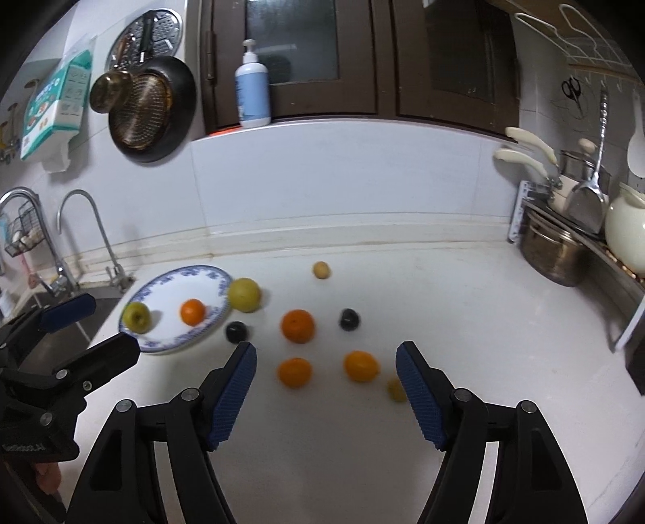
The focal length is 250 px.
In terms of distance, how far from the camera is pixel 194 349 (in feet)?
0.931

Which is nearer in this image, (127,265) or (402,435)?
(402,435)

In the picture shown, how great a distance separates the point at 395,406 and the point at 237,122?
54.8 centimetres

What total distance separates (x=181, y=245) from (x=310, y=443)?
47.3 cm

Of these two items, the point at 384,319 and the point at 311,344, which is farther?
the point at 384,319

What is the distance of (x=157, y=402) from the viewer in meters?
0.213

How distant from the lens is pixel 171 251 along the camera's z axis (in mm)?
481

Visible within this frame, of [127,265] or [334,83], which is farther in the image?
[127,265]

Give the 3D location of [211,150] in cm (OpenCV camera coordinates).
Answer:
(-21.3, -23.7, 38.5)

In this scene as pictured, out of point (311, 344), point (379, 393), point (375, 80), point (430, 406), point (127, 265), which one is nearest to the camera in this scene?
point (430, 406)

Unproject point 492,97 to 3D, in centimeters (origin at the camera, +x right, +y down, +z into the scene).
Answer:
(39.8, -43.0, 37.3)

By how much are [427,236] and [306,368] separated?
0.389m

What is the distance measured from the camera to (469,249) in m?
0.474

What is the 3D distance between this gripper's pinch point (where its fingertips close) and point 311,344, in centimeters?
17.1

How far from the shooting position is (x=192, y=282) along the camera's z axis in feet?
1.328

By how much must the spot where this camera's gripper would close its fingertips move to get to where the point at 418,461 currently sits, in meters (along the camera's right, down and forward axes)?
(0.081, 0.127, 0.036)

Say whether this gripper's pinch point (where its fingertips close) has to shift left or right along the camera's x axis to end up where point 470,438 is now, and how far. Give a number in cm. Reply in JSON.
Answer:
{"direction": "right", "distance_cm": 4.0}

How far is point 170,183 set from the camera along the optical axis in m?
0.410

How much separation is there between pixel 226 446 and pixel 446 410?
0.214 m

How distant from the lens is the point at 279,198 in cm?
45.2

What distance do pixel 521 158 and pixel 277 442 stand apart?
617mm

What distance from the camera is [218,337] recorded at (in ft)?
0.997

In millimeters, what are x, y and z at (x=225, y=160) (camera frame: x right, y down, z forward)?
(-186, -218, 400)

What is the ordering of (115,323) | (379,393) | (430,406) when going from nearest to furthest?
1. (430,406)
2. (379,393)
3. (115,323)

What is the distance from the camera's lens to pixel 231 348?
288 mm

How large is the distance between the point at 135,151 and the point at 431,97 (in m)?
0.614

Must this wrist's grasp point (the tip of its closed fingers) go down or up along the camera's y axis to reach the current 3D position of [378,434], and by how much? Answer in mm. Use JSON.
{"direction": "down", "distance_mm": 109}
